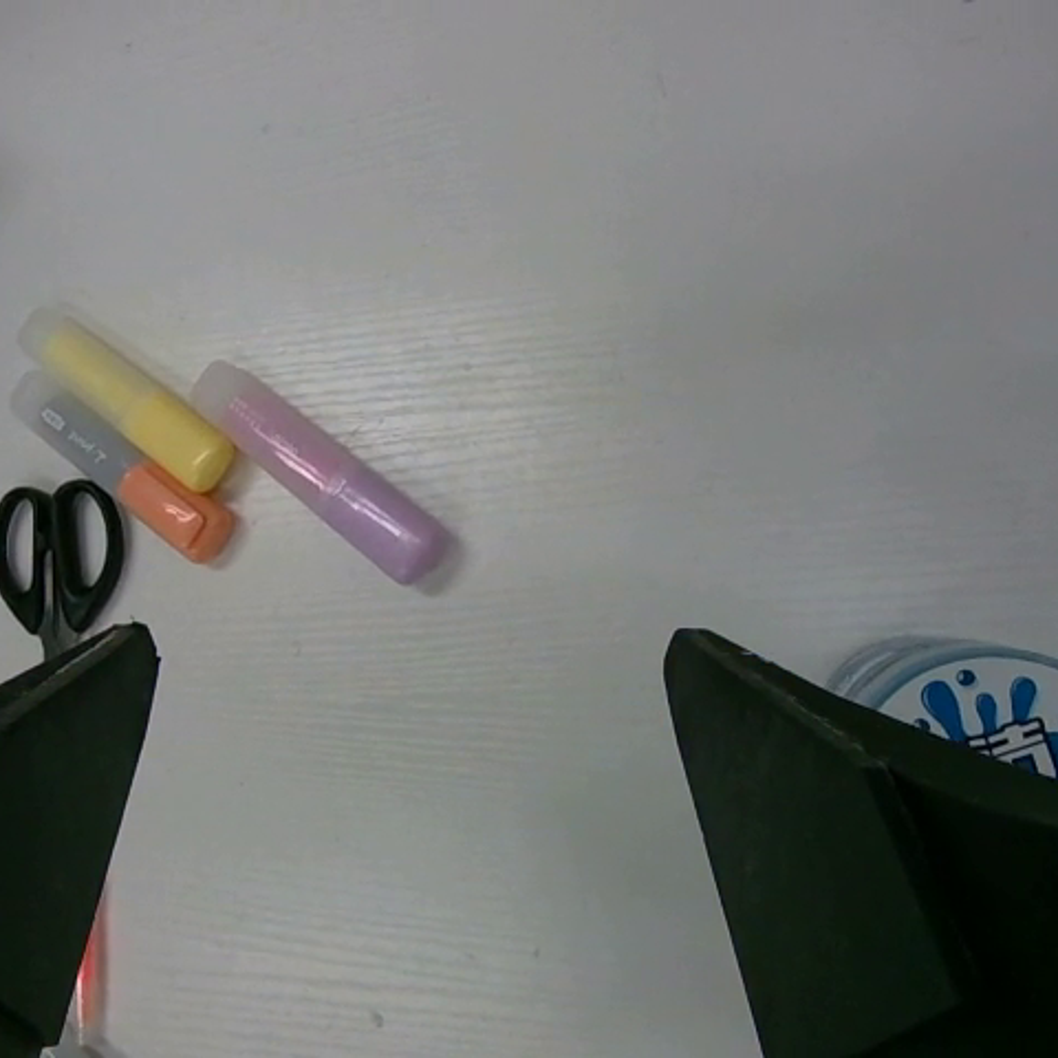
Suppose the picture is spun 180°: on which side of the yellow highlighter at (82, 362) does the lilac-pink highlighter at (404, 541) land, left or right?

Left.

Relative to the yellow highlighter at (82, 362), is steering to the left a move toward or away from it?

Toward.

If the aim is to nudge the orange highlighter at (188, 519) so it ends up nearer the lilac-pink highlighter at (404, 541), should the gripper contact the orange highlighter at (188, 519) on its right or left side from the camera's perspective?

Left.

